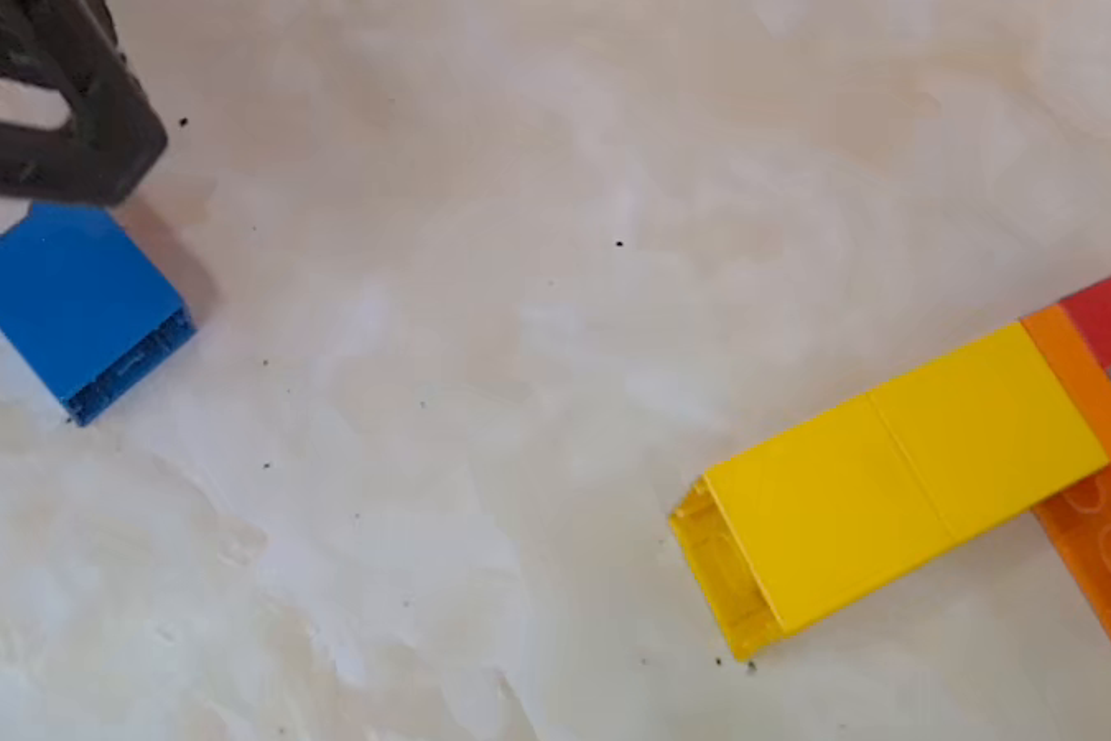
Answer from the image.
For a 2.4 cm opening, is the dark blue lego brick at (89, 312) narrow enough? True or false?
false
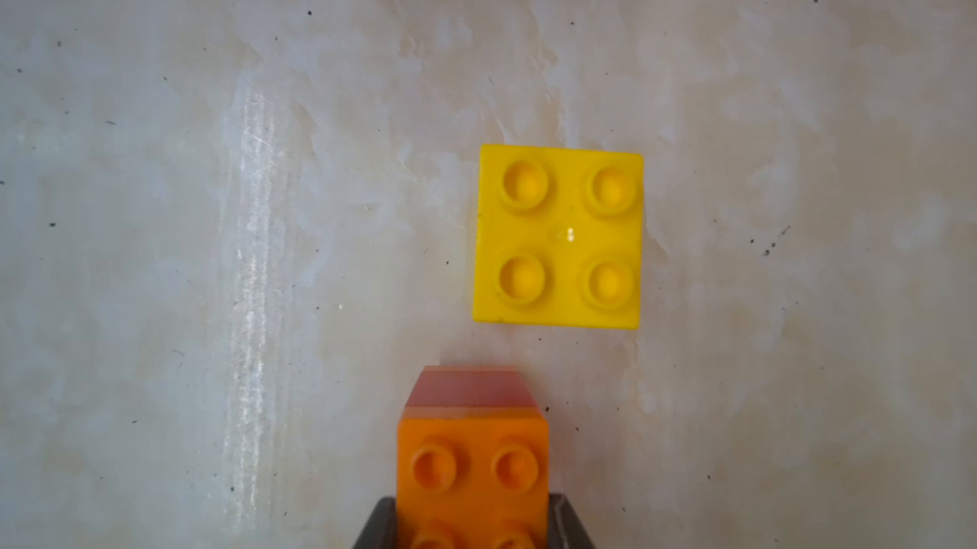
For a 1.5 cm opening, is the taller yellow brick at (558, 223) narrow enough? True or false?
false
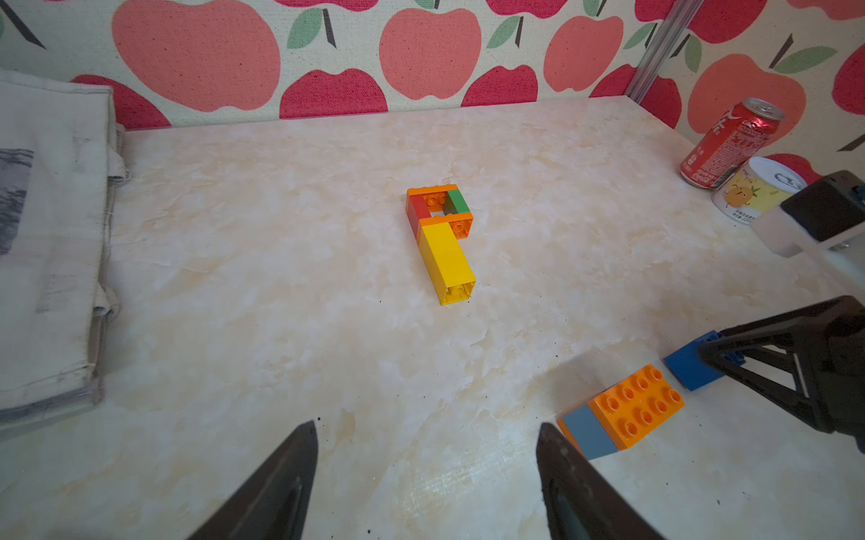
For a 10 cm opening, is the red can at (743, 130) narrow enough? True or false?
true
